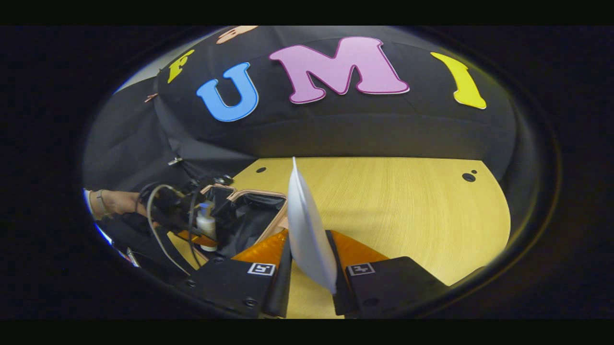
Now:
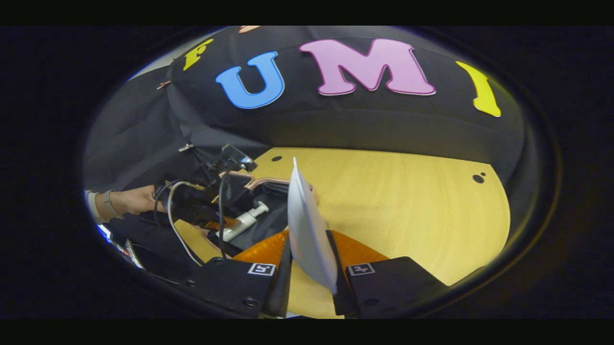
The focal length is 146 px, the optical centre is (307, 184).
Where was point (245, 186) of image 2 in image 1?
[227, 197]
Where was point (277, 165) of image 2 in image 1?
[261, 176]
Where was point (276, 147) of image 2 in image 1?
[260, 159]
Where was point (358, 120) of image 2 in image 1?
[334, 125]
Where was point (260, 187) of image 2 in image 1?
[241, 198]
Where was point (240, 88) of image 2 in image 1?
[219, 101]
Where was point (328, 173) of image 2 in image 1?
[307, 182]
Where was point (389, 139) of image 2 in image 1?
[369, 142]
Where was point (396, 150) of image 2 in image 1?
[379, 153]
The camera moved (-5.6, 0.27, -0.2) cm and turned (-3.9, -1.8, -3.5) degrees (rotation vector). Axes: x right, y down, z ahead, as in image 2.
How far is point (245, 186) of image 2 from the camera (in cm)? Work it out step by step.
Match in image 1: (227, 197)
Lens distortion: too large to triangulate
Depth ≈ 46.0 cm
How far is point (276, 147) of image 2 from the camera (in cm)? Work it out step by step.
Match in image 1: (260, 159)
Lens distortion: too large to triangulate
Depth ≈ 81.4 cm
